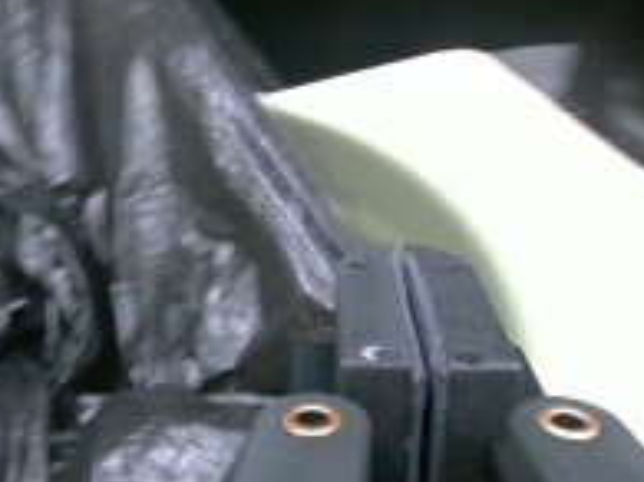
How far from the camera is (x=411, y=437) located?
8.0cm

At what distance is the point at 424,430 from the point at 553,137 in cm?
53.0

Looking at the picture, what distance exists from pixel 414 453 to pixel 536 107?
0.567 meters

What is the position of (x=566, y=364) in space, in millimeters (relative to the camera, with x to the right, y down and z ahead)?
(137, 70, 401)

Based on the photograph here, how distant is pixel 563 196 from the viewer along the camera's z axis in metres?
0.513

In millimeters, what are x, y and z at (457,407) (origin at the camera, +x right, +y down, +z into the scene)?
(15, 18, 77)

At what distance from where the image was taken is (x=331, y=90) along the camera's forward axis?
0.623m

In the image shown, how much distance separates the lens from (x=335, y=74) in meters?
1.419

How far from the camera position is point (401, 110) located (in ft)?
1.963

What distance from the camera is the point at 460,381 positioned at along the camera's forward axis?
77mm

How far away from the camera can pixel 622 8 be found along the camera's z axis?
1505 millimetres

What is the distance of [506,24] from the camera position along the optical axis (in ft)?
5.099

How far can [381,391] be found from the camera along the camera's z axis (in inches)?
3.13

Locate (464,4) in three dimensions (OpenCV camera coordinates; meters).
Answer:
(0.290, -0.481, 1.467)
